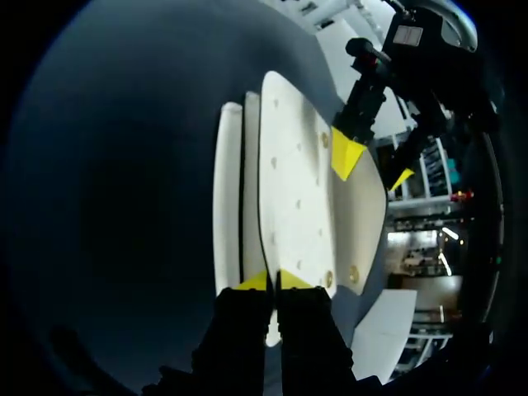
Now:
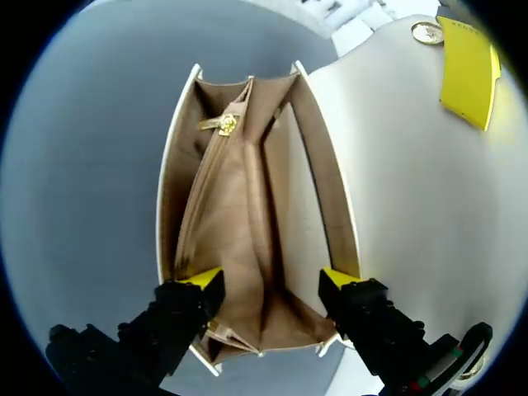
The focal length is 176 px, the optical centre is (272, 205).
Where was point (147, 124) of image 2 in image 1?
[160, 86]
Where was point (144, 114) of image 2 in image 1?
[157, 76]
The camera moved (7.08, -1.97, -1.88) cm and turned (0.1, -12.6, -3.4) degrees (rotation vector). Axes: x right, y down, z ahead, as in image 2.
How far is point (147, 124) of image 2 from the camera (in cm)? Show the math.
Match in image 1: (160, 86)
Lens distortion: too large to triangulate
Depth: about 14.2 cm
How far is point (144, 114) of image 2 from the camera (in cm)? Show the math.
Match in image 1: (157, 76)
Lens distortion: too large to triangulate
Depth: about 13.9 cm
